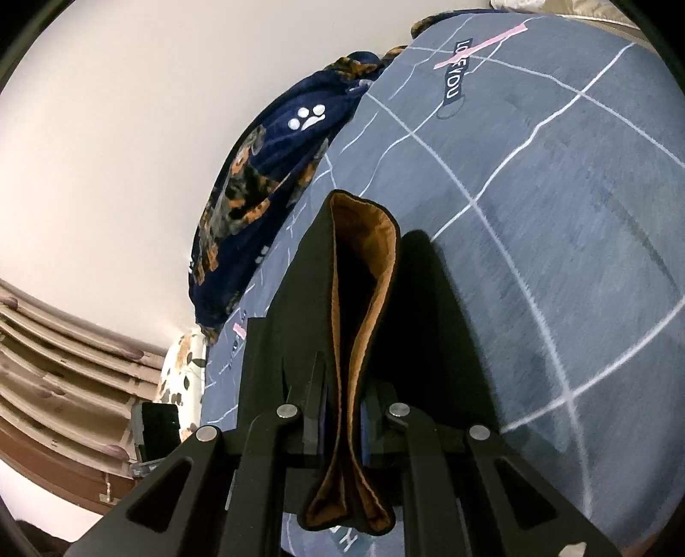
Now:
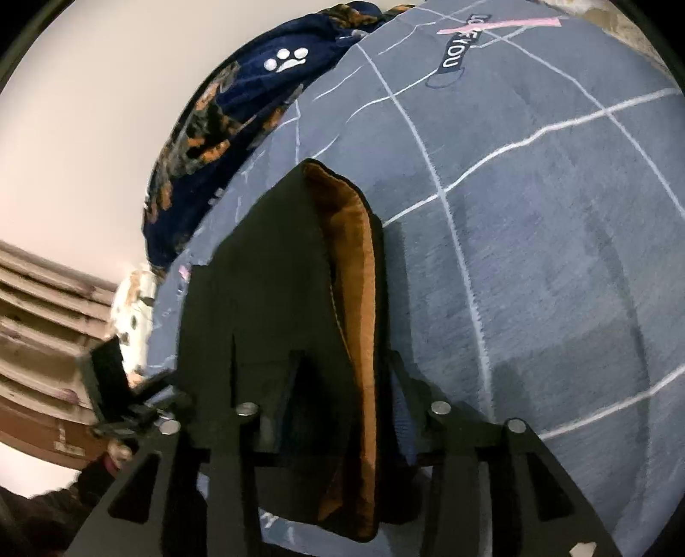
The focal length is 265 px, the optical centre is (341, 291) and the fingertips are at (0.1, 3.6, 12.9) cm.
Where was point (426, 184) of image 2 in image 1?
[458, 198]
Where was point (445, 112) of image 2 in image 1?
[458, 136]
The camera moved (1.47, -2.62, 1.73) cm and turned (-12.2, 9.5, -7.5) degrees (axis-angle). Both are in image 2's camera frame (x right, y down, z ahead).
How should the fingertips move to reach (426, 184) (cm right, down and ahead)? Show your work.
In image 1: (458, 198)
Lens distortion: noticeable, but triangulation still works here
With the camera's turn undone = (458, 198) rotated by (12.2, -9.5, 7.5) degrees = (432, 152)
Parallax in y = 152 - 184 = -32 px
Pixels from centre = 152 - 291 = -139 px
Depth = (focal length * move down - pixels from centre * move ahead) / parallax = (265 * (-2.62) - (-139) * 1.73) / (-32) = (-694.3 - (-240.47)) / (-32) = -453.83 / (-32) = 14.2 cm
Right of the camera: about 5.0 cm
Down from the camera: about -6.3 cm
Offset = (right, down, depth) - fingertips = (5.0, -6.3, 14.2) - (0.1, 3.6, 12.9) = (4.9, -9.9, 1.3) cm
Would the fingertips close on that exact spot? no
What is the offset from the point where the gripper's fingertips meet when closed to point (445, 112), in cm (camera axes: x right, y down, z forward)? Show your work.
In image 1: (458, 136)
Lens distortion: too large to triangulate
Depth: about 13.9 cm
Right of the camera: about 7.0 cm
Down from the camera: about -12.1 cm
Offset = (right, down, depth) - fingertips = (7.0, -12.1, 13.9) - (0.1, 3.6, 12.9) = (6.9, -15.7, 1.0) cm
Would the fingertips close on that exact spot? no
